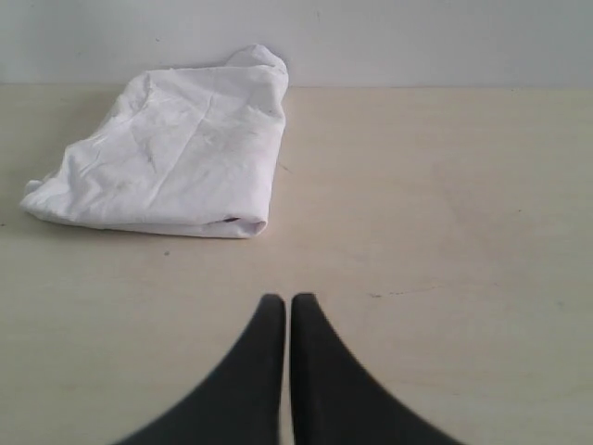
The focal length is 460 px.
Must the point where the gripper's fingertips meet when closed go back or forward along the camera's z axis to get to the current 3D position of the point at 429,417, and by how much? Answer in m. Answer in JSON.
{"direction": "forward", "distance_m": 0.153}

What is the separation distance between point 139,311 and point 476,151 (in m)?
0.383

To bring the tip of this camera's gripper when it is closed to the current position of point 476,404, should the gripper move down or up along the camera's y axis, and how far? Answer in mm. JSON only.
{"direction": "down", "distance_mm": 90}

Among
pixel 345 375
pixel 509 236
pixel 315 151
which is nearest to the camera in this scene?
pixel 345 375

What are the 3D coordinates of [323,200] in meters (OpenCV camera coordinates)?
(0.028, -0.003, 0.440)

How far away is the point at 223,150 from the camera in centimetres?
45.5

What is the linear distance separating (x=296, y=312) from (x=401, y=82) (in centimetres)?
58.6

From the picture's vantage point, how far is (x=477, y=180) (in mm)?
461

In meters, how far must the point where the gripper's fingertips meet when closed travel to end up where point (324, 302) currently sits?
0.226

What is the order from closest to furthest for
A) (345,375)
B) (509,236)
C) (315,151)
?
(345,375) → (509,236) → (315,151)

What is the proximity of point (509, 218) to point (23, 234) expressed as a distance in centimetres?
43.6

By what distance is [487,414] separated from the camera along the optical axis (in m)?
0.273

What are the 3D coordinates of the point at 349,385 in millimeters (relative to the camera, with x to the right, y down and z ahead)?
(9, 30, 76)

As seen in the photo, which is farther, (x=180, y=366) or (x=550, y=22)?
(x=550, y=22)

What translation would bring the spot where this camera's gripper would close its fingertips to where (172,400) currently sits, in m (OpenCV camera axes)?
(-0.075, 0.089, 0.164)

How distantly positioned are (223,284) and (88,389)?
0.374ft

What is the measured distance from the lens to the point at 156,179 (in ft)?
1.392

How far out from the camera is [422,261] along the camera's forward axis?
1.221 feet

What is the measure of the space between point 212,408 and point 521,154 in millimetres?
509

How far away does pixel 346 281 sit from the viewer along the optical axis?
35.7cm

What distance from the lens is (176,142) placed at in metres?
0.481

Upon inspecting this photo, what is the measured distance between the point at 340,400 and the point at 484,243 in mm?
353

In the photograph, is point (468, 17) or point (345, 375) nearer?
point (345, 375)

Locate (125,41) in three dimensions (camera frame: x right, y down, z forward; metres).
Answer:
(-0.232, -0.222, 0.631)

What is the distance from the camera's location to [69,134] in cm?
56.0

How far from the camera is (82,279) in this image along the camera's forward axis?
0.367 m

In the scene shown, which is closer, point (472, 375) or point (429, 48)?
point (472, 375)
